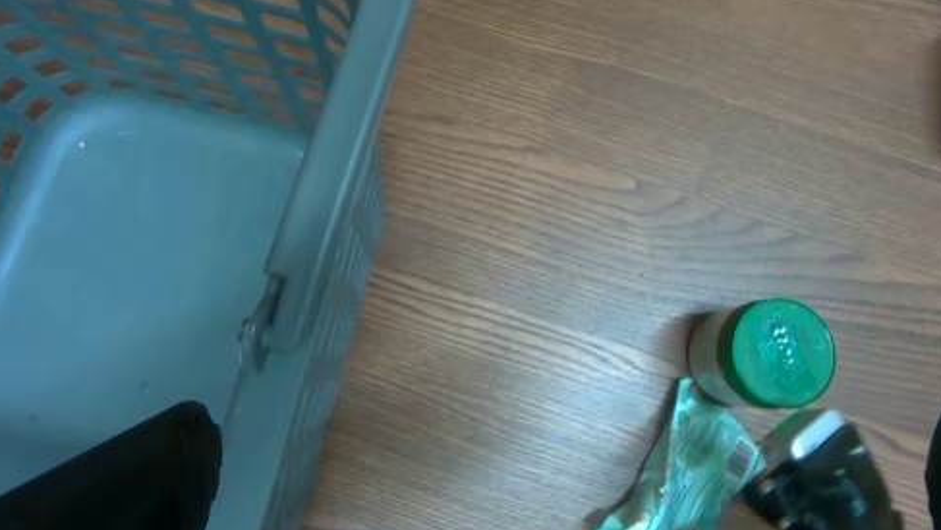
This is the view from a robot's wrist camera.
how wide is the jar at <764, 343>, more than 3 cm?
Yes.
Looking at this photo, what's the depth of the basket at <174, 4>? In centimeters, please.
About 30.4 cm.
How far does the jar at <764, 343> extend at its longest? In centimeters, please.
About 9.6 cm.
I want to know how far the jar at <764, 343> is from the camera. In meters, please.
About 0.374 m.
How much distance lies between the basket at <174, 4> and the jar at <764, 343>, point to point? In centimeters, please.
About 36.5 cm.
